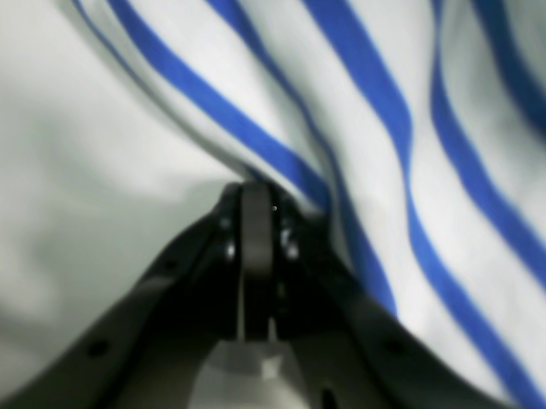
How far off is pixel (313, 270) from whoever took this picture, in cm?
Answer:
8.4 centimeters.
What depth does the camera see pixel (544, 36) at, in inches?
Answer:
4.5 inches.
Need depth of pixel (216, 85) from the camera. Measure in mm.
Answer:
123 millimeters.
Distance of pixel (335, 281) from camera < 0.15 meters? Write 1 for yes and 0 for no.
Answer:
1
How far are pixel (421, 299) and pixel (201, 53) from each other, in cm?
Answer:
11.0 centimeters.
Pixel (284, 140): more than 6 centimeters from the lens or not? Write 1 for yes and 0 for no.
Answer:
1
